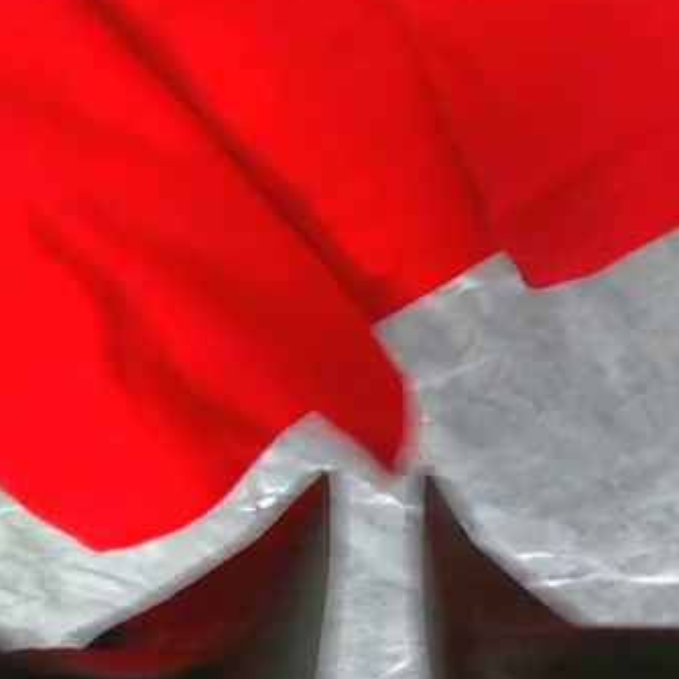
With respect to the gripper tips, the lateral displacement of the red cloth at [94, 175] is five centimetres to the left.
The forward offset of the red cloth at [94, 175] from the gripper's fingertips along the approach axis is four centimetres.
